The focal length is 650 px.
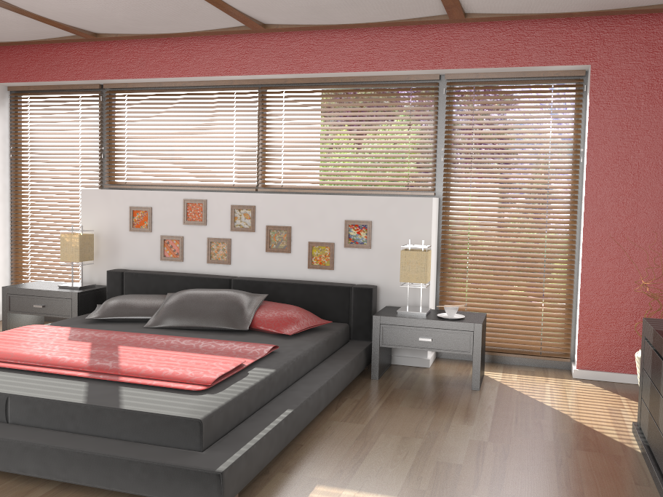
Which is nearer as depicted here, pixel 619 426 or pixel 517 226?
pixel 619 426

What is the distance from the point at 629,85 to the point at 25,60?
4.80 meters

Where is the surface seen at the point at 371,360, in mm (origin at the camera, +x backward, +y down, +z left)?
(-4472, 774, -277)

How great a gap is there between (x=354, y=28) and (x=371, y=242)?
156cm

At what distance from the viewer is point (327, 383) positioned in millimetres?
3517

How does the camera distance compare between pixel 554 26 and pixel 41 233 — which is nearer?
pixel 554 26

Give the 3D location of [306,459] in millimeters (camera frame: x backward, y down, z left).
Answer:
(-2931, 952, 111)

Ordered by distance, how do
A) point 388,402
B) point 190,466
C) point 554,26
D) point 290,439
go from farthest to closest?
point 554,26, point 388,402, point 290,439, point 190,466

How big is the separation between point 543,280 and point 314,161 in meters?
1.92

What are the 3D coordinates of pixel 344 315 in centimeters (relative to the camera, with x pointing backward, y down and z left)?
(-453, 47, -9)

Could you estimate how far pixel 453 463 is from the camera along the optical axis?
9.55ft

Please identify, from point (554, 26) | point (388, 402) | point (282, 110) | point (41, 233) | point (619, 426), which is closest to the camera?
point (619, 426)

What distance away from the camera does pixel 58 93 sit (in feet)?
18.6

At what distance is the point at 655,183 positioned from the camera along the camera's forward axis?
4.14 m

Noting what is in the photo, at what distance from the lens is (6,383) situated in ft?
9.65

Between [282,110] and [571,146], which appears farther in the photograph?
[282,110]

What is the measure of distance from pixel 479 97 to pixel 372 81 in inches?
31.5

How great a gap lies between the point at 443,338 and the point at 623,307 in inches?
49.2

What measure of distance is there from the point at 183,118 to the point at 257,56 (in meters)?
0.89

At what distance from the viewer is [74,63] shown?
5.39 meters

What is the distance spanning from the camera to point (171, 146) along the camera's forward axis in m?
5.37

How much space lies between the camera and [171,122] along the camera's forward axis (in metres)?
5.43

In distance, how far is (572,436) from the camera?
3.27 m
